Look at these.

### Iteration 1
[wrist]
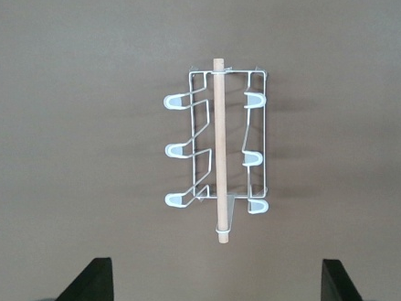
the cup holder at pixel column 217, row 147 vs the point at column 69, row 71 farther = point at column 69, row 71
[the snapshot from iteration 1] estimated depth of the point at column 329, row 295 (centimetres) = 13.7

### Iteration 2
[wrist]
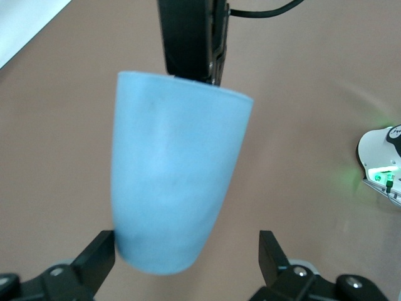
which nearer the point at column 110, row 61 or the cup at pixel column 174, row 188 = cup at pixel column 174, row 188
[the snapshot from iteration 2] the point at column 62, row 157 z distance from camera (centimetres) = 59.3
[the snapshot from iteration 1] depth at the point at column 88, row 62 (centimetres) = 65.0

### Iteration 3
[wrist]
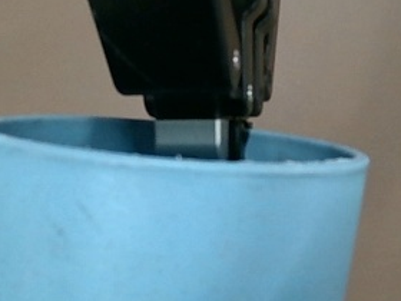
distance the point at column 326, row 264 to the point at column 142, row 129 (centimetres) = 7.6
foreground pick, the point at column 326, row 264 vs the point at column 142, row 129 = point at column 326, row 264
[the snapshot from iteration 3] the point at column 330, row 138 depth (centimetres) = 62.4

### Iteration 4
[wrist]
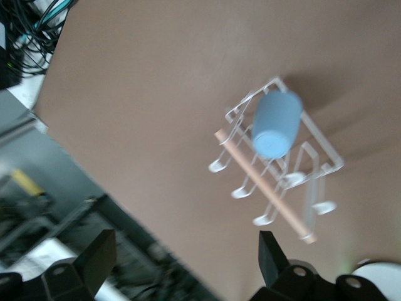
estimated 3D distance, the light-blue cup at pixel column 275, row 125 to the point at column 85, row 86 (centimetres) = 54.7
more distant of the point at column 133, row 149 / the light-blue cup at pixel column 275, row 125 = point at column 133, row 149
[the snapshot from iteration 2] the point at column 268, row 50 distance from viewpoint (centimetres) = 73.1
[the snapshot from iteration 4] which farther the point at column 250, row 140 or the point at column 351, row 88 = point at column 250, row 140
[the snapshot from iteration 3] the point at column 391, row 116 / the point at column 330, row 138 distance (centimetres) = 7.9
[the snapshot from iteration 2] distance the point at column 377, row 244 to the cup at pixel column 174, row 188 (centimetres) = 74.6
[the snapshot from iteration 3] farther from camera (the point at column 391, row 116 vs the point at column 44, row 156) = point at column 391, row 116
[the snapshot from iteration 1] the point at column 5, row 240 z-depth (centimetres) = 75.1
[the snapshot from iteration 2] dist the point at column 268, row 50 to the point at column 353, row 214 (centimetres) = 52.7
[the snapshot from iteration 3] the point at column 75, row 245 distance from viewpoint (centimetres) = 9.0
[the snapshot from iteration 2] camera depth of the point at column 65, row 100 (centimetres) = 62.4
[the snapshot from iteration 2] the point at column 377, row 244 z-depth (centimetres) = 64.5
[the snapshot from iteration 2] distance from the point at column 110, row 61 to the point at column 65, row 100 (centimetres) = 15.7
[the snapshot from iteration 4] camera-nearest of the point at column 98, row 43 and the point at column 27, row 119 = point at column 98, row 43
